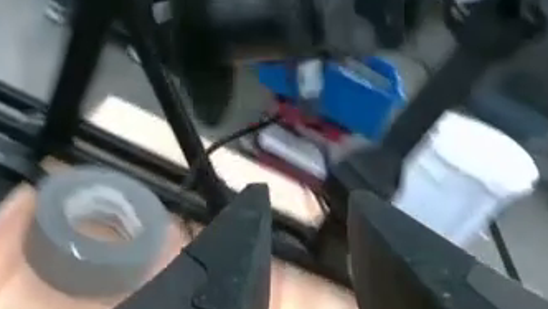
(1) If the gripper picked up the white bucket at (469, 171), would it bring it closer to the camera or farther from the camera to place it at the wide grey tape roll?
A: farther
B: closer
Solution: B: closer
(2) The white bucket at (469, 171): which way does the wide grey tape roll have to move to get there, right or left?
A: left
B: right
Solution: B: right
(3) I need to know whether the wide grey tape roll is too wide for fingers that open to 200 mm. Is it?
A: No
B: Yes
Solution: A: No
